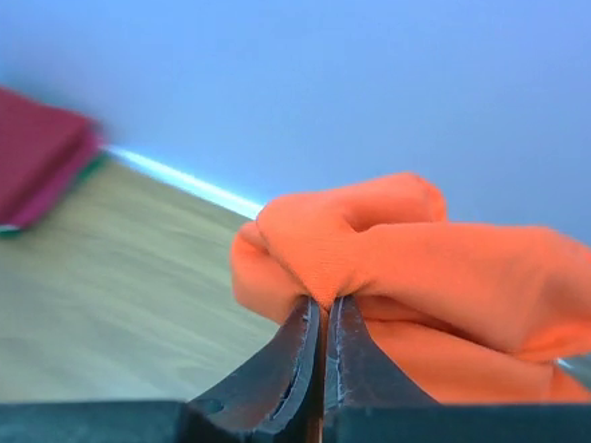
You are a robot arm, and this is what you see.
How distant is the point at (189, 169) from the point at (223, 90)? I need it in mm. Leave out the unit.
221
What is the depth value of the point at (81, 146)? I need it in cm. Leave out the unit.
84.7
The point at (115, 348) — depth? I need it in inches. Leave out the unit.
26.7
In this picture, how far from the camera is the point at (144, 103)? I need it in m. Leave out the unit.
0.756
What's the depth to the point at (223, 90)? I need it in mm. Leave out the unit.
638
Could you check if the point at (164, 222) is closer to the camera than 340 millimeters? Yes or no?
no
